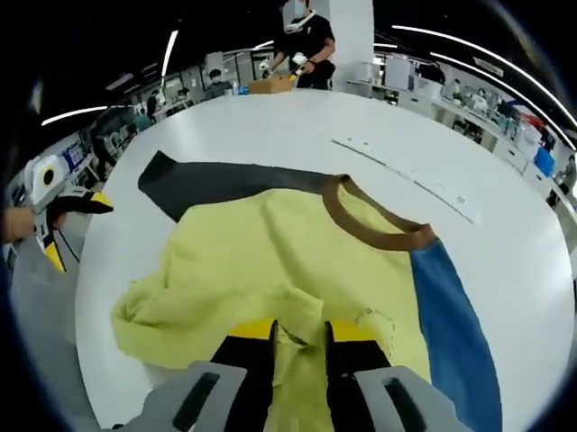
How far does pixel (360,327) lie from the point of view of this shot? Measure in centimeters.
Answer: 9.5cm
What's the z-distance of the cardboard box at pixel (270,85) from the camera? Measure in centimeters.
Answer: 82.9cm
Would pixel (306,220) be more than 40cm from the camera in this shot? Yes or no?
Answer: no
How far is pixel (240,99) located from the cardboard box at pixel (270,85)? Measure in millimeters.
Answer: 200mm
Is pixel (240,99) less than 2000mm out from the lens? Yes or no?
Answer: yes
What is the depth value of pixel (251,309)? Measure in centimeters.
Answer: 11.2cm
